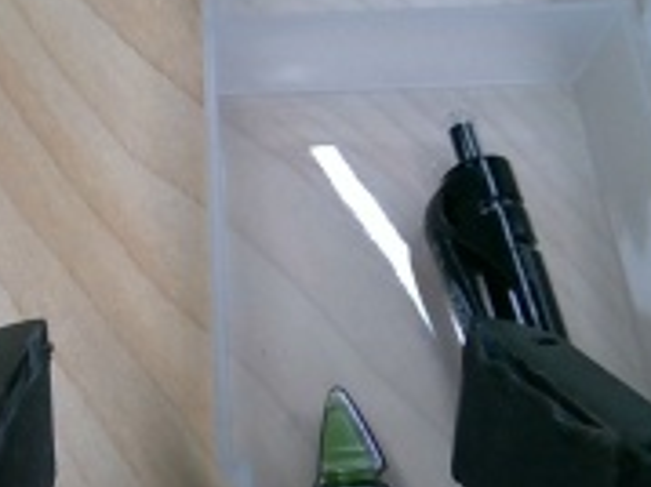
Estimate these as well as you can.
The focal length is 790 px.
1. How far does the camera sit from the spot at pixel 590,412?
About 7.8cm.
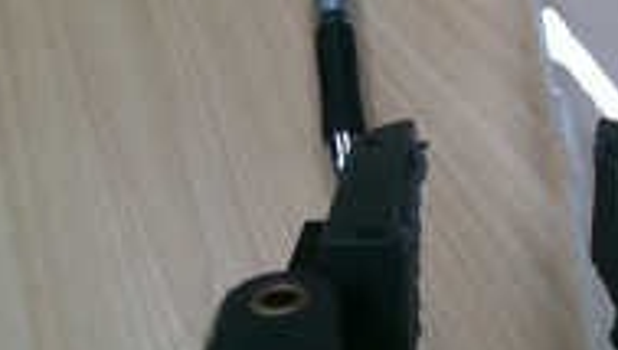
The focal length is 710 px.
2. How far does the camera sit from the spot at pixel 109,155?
About 21.0cm.
